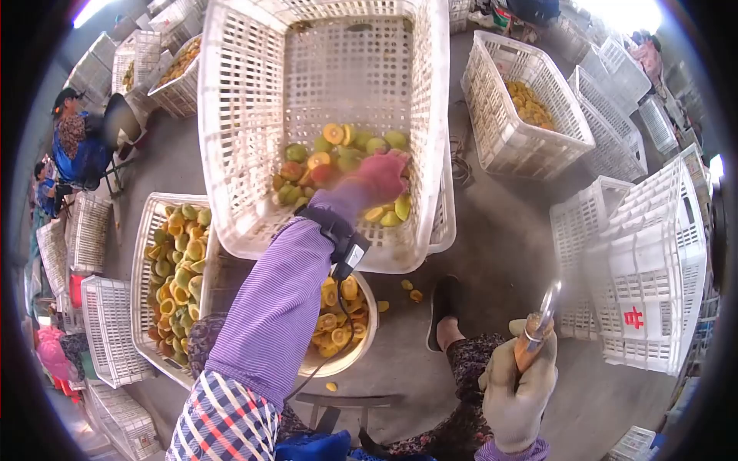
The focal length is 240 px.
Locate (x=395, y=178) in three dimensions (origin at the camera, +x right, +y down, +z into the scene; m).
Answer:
(0.045, -0.091, 0.382)

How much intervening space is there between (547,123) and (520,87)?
0.749ft

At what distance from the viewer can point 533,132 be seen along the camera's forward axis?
47.2 cm

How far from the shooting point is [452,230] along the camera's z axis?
42.0 cm

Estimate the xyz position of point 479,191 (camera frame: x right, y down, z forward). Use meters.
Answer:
(0.386, -0.147, 0.746)

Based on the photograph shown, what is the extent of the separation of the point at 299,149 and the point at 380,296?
1.555 feet

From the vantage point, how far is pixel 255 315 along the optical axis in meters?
0.183

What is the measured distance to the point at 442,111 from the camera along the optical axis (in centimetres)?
24.2

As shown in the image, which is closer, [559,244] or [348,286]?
[348,286]

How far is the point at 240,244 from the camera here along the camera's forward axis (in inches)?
14.90

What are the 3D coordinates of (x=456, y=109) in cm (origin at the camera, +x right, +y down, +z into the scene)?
(34.8, -48.8, 78.7)

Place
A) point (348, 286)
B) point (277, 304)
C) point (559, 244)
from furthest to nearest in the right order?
1. point (559, 244)
2. point (348, 286)
3. point (277, 304)

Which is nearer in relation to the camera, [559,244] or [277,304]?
[277,304]

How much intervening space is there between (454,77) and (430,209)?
2.916ft

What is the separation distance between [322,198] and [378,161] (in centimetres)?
13.5

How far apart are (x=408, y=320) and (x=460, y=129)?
70.6 centimetres

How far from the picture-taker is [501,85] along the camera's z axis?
0.489 m

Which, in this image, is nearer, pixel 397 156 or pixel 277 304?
pixel 277 304

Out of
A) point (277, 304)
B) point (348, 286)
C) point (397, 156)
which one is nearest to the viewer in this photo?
point (277, 304)

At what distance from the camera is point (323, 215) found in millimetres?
287

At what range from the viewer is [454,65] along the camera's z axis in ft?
2.661

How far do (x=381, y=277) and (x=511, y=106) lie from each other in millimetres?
616

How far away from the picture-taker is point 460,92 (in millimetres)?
804
